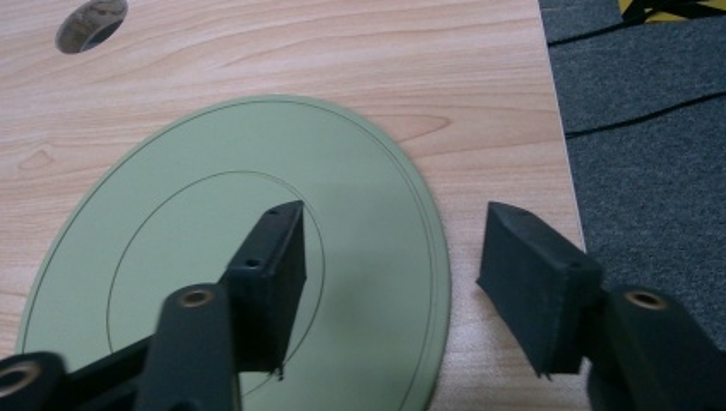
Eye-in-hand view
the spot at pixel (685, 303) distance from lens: 604mm
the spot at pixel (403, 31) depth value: 165mm
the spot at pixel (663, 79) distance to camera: 765mm
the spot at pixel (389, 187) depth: 129mm
